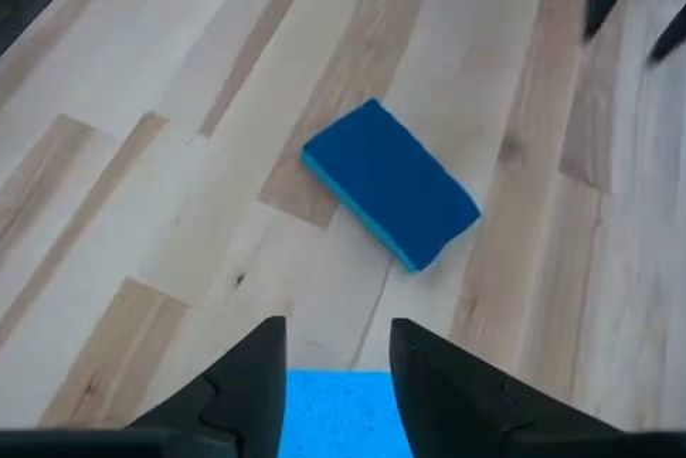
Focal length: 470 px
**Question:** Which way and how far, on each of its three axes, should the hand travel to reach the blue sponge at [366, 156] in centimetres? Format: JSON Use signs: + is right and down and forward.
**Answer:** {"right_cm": 3.4, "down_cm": -1.4, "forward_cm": 19.0}

